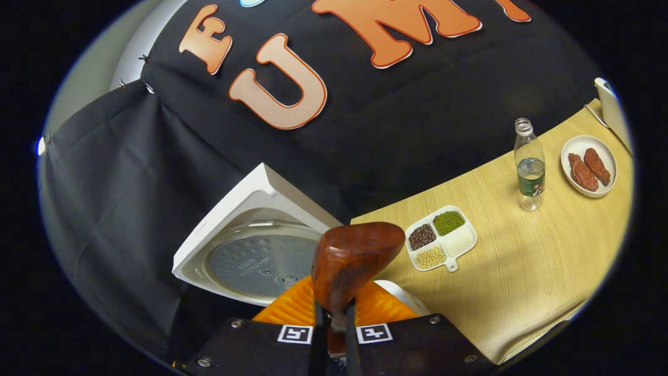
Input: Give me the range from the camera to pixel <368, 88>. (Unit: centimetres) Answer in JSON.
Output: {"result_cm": 28.3}
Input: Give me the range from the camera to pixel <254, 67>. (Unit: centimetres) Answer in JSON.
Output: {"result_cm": 29.0}
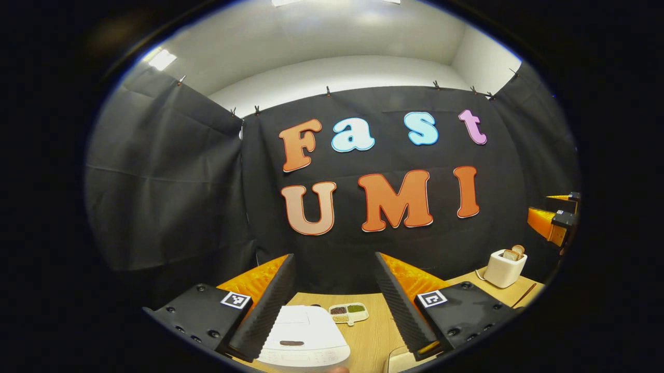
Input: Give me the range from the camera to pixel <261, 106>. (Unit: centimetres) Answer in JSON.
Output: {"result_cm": 123.8}
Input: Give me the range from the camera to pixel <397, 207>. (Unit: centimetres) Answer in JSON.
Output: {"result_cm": 75.1}
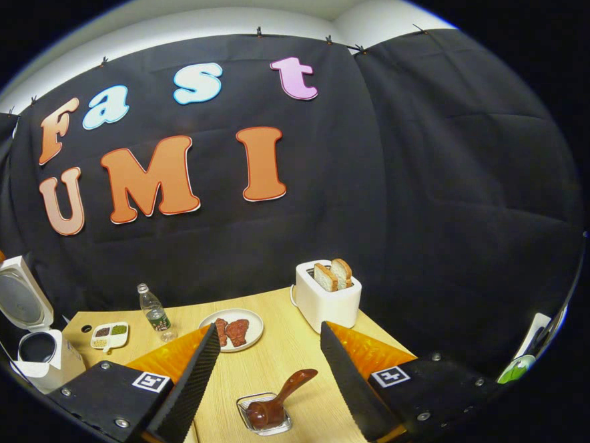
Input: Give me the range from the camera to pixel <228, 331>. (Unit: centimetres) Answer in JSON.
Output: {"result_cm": 52.3}
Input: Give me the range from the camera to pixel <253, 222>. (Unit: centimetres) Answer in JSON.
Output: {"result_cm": 78.5}
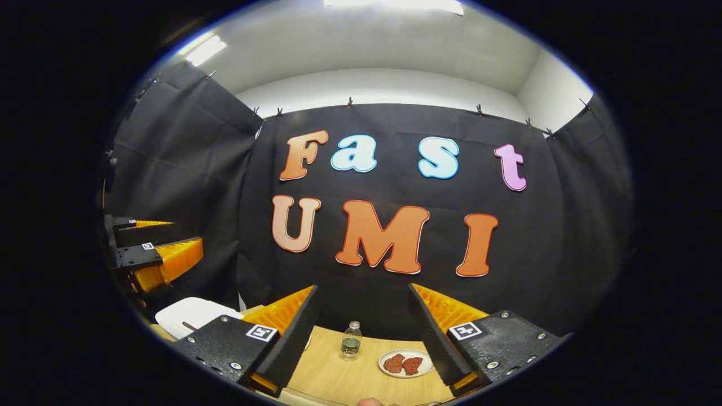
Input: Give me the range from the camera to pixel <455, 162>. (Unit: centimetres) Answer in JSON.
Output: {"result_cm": 73.8}
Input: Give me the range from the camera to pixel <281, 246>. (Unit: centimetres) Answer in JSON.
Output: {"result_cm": 89.4}
